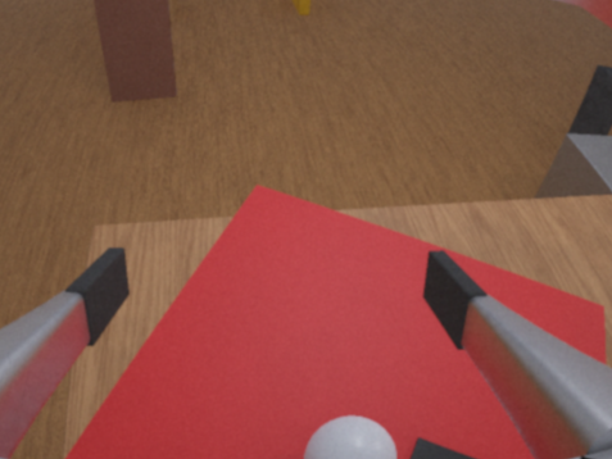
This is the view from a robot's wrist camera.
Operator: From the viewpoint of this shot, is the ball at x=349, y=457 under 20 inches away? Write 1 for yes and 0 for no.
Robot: 1
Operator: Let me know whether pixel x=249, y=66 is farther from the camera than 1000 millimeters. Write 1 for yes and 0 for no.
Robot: 1
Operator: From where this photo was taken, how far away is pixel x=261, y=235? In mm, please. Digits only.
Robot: 412
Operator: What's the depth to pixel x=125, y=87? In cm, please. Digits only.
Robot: 207.4
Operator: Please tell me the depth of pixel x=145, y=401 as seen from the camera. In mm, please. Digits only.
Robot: 294
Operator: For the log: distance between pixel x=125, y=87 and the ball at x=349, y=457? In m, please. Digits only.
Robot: 2.224
